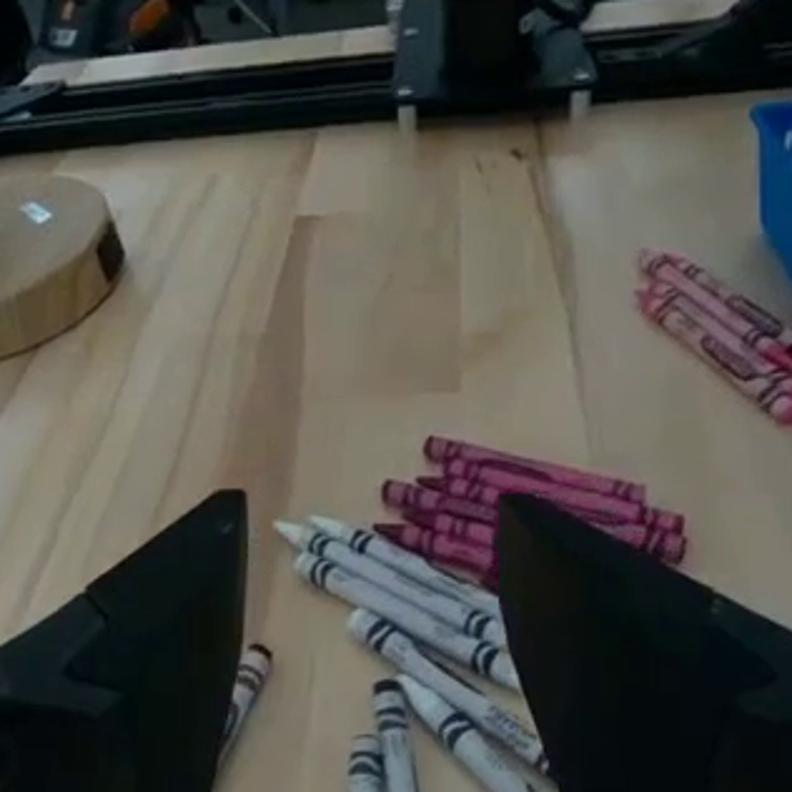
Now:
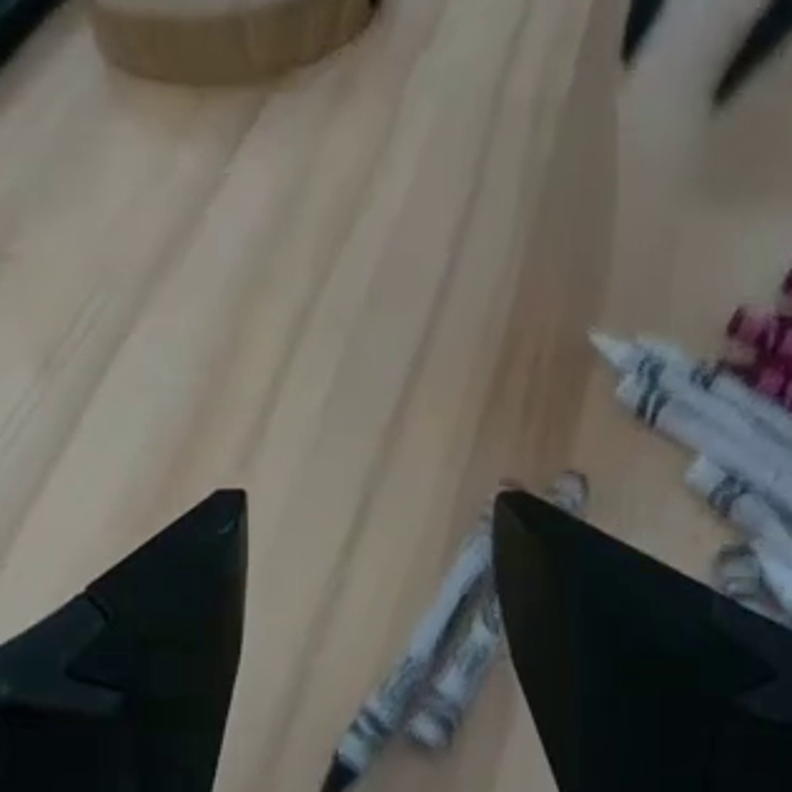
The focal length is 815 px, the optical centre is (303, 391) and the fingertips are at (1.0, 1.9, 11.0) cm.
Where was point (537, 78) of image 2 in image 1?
[241, 319]
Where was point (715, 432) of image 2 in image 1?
[368, 586]
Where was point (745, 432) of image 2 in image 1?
[391, 581]
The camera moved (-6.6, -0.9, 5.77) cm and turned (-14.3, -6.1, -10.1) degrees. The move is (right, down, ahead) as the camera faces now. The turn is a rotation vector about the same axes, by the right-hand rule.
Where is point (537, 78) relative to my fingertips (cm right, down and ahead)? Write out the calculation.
Match in image 1: (241, 319)
Lens distortion: small
Corrected for the turn = (241, 319) rotated by (14.3, 6.1, 10.1) degrees = (360, 103)
Shift in x = 360 - 537 = -177 px
Pixels from centre = 360 - 303 = 57 px
Depth = (focal length · move right - pixels from centre · move ahead) / shift = (815 · (-6.6) - 57 · 5.77) / (-177) = (-5379 - 328.89) / (-177) = -5707.89 / (-177) = 32.2 cm
Right of the camera = (x - centre x) · depth / focal length = (537 - 303) · 32.2 / 815 = 9.2 cm
Down from the camera = (y - centre y) · depth / focal length = (78 - 391) · 32.2 / 815 = -12.4 cm
Offset = (right, down, depth) - fingertips = (9.2, -12.4, 32.2) - (1.0, 1.9, 11.0) = (8.2, -14.3, 21.2) cm
Would the fingertips close on that exact spot? no
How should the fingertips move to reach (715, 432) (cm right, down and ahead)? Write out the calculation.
Match in image 1: (368, 586)
Lens distortion: small
Corrected for the turn = (368, 586) rotated by (14.3, 6.1, 10.1) degrees = (436, 397)
Shift in x = 436 - 715 = -279 px
Pixels from centre = 436 - 303 = 133 px
Depth = (focal length · move right - pixels from centre · move ahead) / shift = (815 · (-6.6) - 133 · 5.77) / (-279) = (-5379 - 767.41) / (-279) = -6146.41 / (-279) = 22.0 cm
Right of the camera = (x - centre x) · depth / focal length = (715 - 303) · 22.0 / 815 = 11.1 cm
Down from the camera = (y - centre y) · depth / focal length = (432 - 391) · 22.0 / 815 = 1.1 cm
Offset = (right, down, depth) - fingertips = (11.1, 1.1, 22.0) - (1.0, 1.9, 11.0) = (10.1, -0.8, 11.0) cm
Would the fingertips close on that exact spot? no
